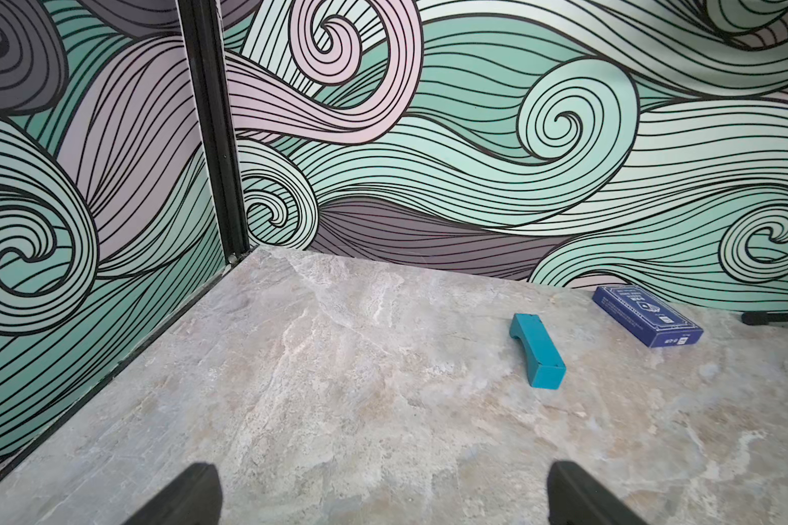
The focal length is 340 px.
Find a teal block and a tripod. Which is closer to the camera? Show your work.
Teal block: pixel (545, 364), depth ~ 29.4 cm
Tripod: pixel (755, 318), depth ~ 40.5 cm
Compare the depths: 29.4 < 40.5
Closer to the camera: teal block
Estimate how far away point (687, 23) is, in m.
0.355
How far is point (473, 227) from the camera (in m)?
0.479
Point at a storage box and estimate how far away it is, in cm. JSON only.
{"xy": [660, 326], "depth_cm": 35.9}
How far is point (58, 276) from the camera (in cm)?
29.0
